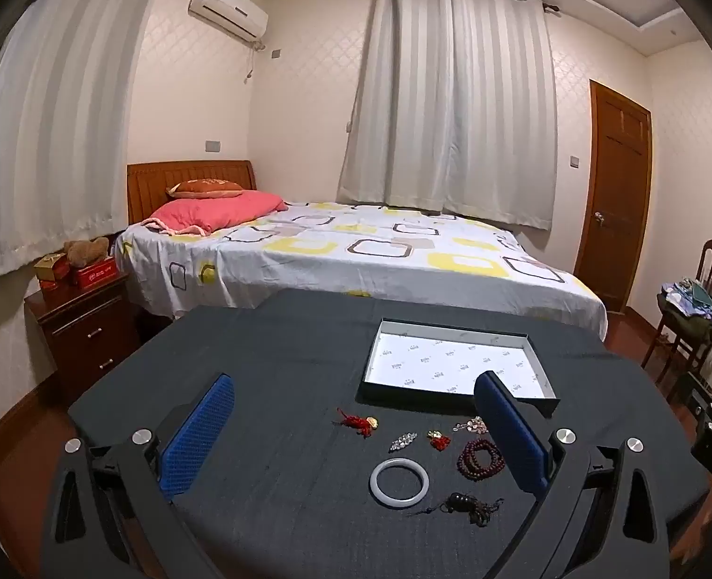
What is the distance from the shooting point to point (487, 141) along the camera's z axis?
5.752ft

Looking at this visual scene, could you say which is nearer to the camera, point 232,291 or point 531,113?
point 232,291

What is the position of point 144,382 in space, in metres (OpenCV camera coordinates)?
(-0.376, 0.164, 0.396)

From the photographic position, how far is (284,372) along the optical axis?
1.551ft

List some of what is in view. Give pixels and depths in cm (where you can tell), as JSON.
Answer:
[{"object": "small clear crystal clip", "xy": [402, 442]}, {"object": "small red-and-gold charm", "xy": [439, 440], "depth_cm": 34.1}, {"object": "shallow tray", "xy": [457, 361], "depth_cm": 51.7}, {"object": "pale pink bead strand", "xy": [471, 425]}, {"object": "dark tasselled charm", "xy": [466, 504], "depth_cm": 24.8}, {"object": "desk", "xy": [269, 366], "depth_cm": 48.5}]

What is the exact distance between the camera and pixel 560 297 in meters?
0.730

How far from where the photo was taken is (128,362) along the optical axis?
43.7cm

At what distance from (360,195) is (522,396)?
1.949m

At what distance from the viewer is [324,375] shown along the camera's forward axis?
47.5 centimetres

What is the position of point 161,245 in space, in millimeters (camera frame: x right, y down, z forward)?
(-813, -188, 1006)

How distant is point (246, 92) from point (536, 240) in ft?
8.966

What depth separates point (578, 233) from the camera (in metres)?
1.881

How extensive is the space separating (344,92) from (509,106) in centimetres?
128.0

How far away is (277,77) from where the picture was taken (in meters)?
1.953

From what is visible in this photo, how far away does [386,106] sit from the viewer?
73.32 inches

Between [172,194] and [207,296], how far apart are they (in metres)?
0.885

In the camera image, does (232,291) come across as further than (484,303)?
Yes

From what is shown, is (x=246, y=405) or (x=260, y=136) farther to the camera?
(x=260, y=136)
